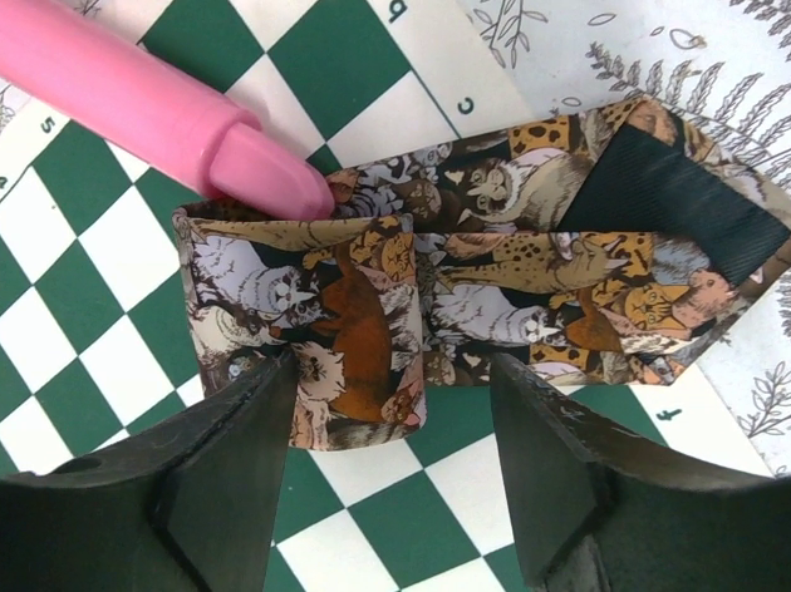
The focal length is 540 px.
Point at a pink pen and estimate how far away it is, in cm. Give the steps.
Location: (137, 102)
Edge pixels: (85, 125), (130, 43)
Span in the image = √((130 − 85)² + (125 − 43)²) = 94 px
Actual span ≈ 3.0 cm
Distance from the camera = focal length × actual span / span in the image = 540 × 3.0 / 94 = 17.2 cm
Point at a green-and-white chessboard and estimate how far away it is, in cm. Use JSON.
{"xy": [30, 354], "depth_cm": 24.1}
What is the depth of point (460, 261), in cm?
15.6
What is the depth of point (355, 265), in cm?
13.7
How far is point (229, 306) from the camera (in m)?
0.14
